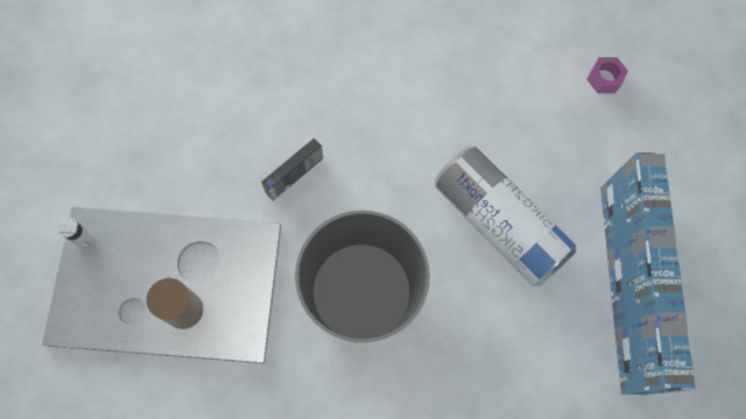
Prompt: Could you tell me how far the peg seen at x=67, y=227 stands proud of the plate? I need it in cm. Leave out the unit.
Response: 3.7

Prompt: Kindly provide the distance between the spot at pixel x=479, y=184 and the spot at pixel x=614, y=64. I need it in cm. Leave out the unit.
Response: 20.9

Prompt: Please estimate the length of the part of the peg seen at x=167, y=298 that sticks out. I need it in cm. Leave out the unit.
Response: 5.8

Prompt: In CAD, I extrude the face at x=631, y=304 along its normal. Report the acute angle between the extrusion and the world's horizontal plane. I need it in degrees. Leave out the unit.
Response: 0

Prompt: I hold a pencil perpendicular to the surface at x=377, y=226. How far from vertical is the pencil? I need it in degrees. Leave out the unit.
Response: 84

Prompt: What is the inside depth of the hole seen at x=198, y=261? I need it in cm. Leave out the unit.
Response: 0.9

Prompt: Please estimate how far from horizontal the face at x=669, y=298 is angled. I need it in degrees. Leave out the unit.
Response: 0

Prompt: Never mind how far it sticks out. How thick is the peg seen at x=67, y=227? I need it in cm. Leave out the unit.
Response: 1.7

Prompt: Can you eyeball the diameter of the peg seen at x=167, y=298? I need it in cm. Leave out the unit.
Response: 3.4

